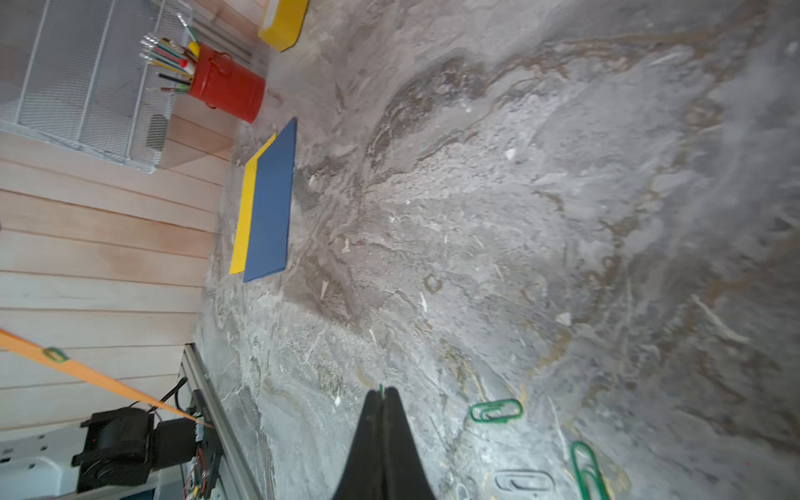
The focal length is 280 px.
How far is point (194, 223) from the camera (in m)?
0.691
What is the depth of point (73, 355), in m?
0.586
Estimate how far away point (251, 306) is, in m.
0.429
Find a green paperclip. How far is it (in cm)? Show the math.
Location: (484, 408)
Opposite edges: (470, 416), (522, 408)
Size in pixels = √((522 - 470)² + (416 - 408)²) = 53 px
Actual size ≈ 2.8 cm
Distance from the camera = focal length · actual size / size in pixels = 280 · 2.8 / 53 = 14.8 cm
